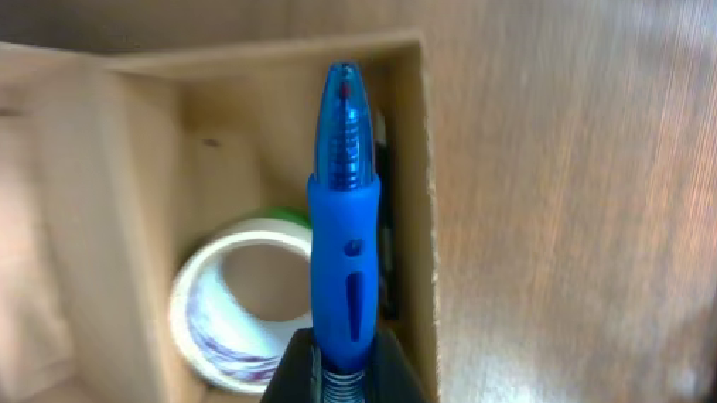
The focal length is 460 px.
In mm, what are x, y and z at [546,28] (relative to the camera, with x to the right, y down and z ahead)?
(119, -109, 289)

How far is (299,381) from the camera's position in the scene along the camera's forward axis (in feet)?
0.232

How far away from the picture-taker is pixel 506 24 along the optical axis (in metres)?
0.286

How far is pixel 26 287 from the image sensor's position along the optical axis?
290mm

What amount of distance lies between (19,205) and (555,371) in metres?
0.383

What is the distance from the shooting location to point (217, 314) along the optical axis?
28.8 centimetres

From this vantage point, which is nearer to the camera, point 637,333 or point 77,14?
point 77,14

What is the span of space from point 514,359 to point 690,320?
13.5 centimetres

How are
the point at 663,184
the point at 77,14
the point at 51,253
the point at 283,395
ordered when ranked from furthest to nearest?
the point at 663,184 > the point at 51,253 > the point at 77,14 > the point at 283,395

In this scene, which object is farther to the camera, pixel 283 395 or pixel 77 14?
pixel 77 14

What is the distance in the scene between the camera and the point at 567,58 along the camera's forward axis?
0.294 meters

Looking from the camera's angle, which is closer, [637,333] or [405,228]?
[405,228]

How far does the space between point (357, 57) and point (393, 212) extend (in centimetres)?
10.0

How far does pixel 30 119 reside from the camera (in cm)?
27.3

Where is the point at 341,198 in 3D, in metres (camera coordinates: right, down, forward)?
(-0.003, 0.000, 0.074)

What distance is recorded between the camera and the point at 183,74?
0.266m

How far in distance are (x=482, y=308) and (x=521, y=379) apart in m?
0.065

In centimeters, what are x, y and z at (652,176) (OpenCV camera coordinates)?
(20.2, -1.8, 31.5)

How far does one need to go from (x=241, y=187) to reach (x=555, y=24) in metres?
0.225

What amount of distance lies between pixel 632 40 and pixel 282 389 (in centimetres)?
32.3

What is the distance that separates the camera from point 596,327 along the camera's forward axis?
1.103 feet

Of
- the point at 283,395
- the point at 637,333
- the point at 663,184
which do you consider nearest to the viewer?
the point at 283,395

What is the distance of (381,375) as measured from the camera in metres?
0.072
